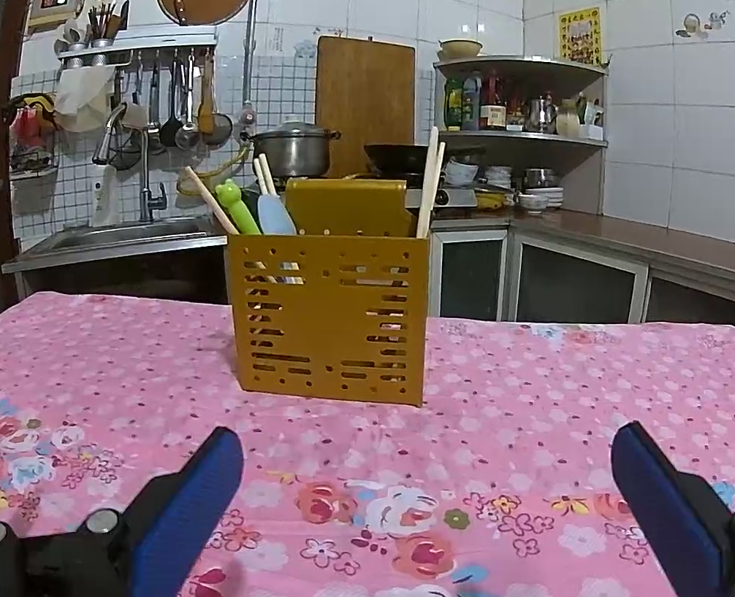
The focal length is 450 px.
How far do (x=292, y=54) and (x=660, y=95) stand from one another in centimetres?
142.7

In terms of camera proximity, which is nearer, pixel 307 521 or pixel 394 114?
pixel 307 521

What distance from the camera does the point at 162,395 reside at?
340 mm

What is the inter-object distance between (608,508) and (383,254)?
22.3 centimetres

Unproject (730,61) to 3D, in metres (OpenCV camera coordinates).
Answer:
(1.221, -0.836, 1.007)

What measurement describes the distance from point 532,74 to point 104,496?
195.9cm

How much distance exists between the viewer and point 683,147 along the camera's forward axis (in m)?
1.279

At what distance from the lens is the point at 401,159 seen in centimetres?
145.1

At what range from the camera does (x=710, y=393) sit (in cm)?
31.7

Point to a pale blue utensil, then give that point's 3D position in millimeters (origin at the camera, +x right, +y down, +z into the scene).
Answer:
[275,214], at (-77, -69, 367)

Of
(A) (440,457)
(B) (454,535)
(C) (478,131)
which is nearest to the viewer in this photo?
(B) (454,535)

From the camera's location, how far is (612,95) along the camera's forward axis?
1.528 metres

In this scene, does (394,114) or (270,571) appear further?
(394,114)

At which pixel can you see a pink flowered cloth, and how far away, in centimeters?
(570, 401), 33.1 centimeters

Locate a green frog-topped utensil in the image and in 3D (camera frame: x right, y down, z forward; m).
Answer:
[237,207], at (-0.102, -0.070, 0.338)

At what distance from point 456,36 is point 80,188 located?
169.9 centimetres

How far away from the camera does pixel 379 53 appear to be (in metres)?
1.655

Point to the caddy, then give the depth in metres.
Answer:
(329, 320), 0.335 metres

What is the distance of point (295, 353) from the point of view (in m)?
0.346

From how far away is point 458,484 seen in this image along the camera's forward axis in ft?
0.807

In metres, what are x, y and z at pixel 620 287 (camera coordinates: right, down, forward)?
(0.667, -0.028, 1.060)
